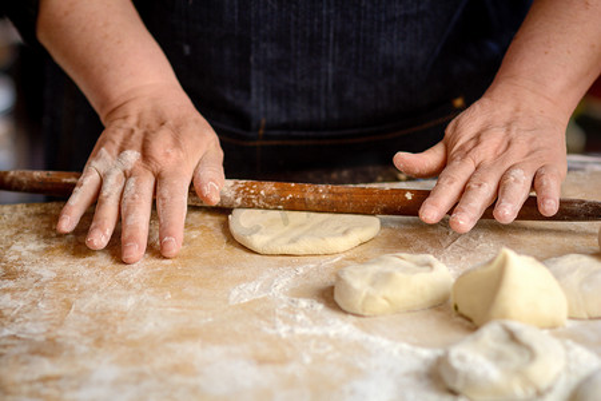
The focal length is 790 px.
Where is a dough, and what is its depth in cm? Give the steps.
Location: (301, 231)
Endpoints: (230, 229), (377, 233)
Apparent span = √((377 - 230)² + (233 - 229)²) = 147 px
Real span ≈ 12.5 cm
Depth = focal length · real span / apparent span = 790 · 12.5 / 147 = 67.2 cm
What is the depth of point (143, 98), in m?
0.763
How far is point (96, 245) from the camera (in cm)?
65.1
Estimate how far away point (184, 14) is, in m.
0.814
